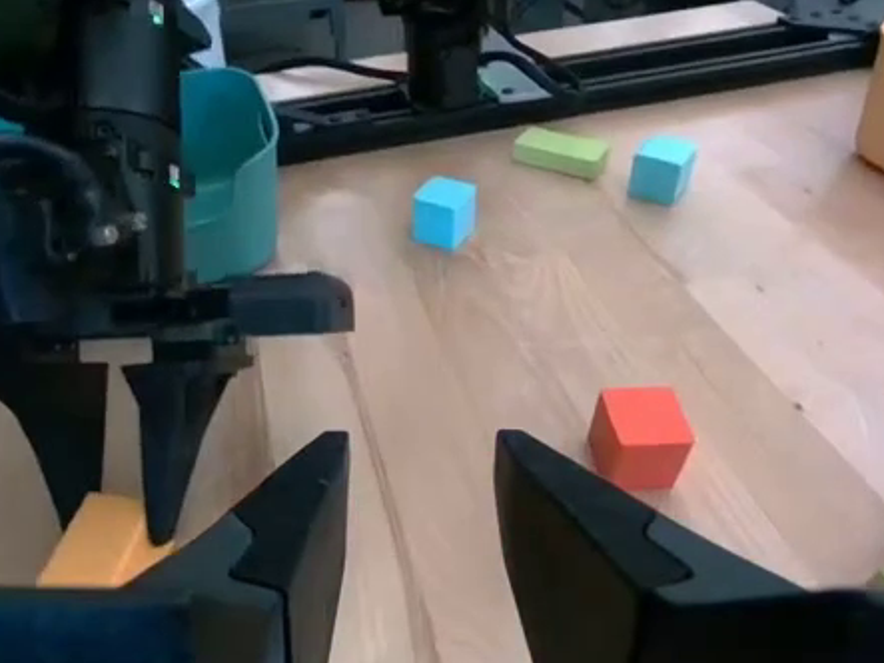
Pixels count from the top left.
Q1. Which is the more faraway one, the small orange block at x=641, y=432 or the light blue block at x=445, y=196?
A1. light blue block

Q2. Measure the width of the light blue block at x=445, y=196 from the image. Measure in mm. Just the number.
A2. 36

